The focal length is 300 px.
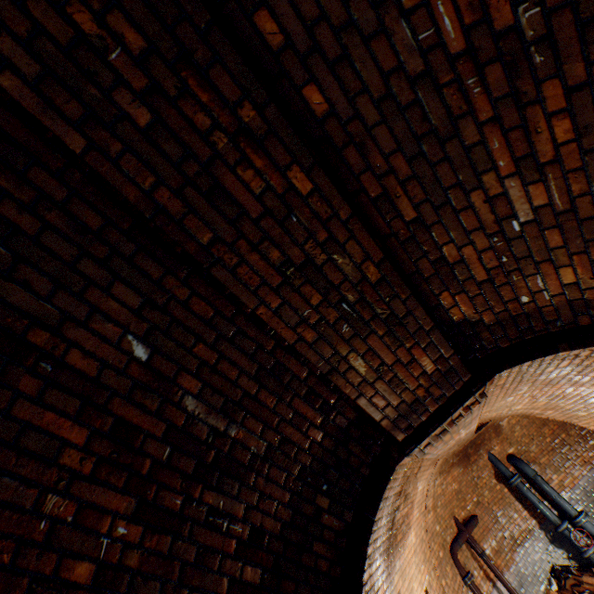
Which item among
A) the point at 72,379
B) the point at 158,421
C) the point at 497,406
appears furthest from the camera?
the point at 497,406

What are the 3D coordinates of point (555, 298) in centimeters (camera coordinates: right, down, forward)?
(189, 1, 217)

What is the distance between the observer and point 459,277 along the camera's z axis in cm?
209

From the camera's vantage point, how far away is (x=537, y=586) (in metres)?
7.49

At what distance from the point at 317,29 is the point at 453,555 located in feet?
32.5

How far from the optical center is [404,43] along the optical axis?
139cm

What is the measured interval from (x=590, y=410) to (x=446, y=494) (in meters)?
4.80

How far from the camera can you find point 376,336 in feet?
6.66

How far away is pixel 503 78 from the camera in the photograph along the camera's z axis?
143cm

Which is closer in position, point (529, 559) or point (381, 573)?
point (381, 573)

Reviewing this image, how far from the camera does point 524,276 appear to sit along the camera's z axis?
2.08 metres

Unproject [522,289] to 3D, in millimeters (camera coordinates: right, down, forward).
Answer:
(1625, -57, 2145)

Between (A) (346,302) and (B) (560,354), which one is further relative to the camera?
(B) (560,354)

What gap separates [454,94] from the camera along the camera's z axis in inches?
58.7

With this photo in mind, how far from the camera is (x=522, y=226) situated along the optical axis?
187 cm

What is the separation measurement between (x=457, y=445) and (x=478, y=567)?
15.4 feet

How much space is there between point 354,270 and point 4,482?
1.90 m

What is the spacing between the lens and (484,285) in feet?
7.00

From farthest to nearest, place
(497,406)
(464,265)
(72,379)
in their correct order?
(497,406) > (464,265) > (72,379)

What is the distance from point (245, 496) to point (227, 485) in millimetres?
157

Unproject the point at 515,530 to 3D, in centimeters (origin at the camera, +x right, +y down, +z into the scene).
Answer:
(617, 659, 838)

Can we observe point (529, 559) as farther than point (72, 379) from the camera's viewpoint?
Yes

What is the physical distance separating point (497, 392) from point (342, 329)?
2.76 m
